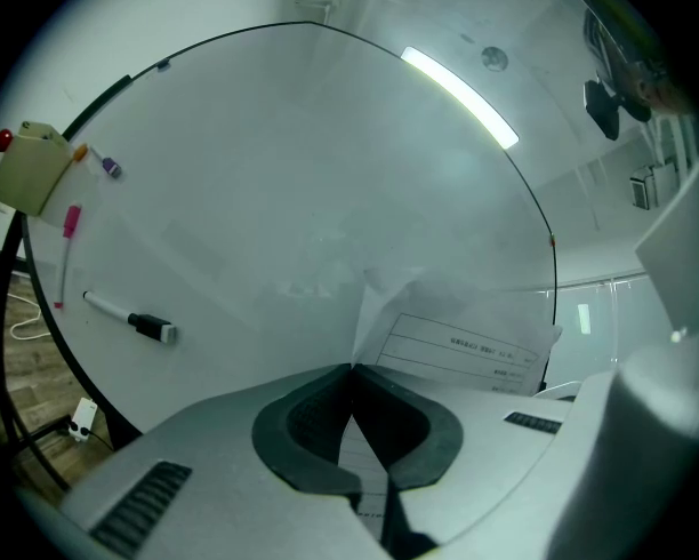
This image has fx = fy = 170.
Prompt: Give the pixel coordinates of the whiteboard. Don't guess: give 'absent' if it isn't shown.
Response: [270, 162]

Prompt: Assess if pixel [233, 230] is at a larger distance from the camera than pixel [458, 141].
Response: No

